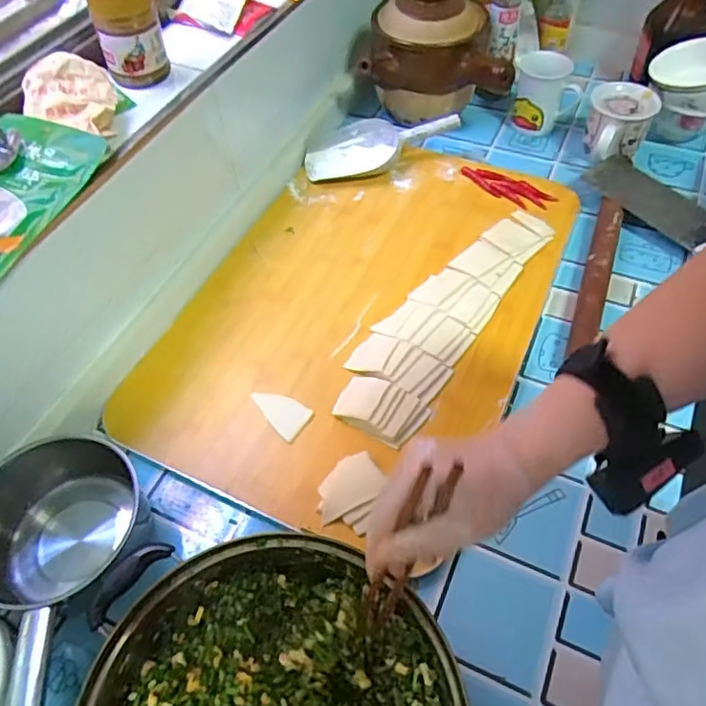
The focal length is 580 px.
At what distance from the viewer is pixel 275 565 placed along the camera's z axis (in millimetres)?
494

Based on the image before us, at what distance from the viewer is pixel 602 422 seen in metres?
0.349

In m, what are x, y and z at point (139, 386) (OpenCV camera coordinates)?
(-0.233, 0.036, 0.632)

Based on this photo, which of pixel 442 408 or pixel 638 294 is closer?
pixel 442 408

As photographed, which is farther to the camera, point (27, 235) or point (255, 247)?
point (255, 247)

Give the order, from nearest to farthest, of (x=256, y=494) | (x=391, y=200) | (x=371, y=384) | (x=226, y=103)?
(x=256, y=494)
(x=371, y=384)
(x=391, y=200)
(x=226, y=103)

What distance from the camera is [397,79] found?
83.4 cm

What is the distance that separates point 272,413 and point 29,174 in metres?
0.315

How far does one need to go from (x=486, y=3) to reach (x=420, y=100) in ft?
0.545

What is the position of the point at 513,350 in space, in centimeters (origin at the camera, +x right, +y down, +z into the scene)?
(18.2, -0.3, 65.7)

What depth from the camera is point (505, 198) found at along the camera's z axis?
790mm

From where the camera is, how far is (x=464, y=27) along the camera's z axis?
31.63 inches

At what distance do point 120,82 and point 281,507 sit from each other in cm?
47.3

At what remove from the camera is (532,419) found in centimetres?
36.2

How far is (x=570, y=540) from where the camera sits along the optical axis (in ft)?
1.764

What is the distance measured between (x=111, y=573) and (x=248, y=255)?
403mm

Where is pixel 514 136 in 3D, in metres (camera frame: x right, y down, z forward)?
(0.246, -0.330, 0.884)

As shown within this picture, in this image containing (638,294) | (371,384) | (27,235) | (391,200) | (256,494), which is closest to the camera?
(27,235)

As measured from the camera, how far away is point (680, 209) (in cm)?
75.3

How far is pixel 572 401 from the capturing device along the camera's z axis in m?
0.351

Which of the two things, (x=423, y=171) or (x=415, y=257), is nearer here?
(x=415, y=257)

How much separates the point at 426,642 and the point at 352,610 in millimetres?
61

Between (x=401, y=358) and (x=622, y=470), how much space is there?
0.994 feet
